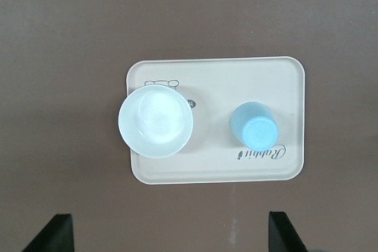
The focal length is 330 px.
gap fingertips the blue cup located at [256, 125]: 35.1 centimetres
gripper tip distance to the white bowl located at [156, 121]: 40.6 centimetres
